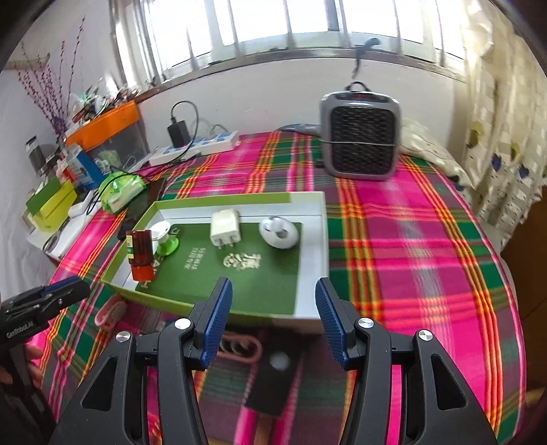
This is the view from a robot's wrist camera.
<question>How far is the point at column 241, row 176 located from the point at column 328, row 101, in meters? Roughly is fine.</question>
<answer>0.18</answer>
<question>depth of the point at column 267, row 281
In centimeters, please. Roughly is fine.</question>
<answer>20</answer>
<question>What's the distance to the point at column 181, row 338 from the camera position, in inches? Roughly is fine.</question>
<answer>3</answer>
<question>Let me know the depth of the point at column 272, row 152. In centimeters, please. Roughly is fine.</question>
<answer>41</answer>
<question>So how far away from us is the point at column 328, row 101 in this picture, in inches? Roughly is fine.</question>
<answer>9</answer>
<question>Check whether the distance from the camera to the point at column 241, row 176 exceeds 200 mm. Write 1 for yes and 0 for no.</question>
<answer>1</answer>
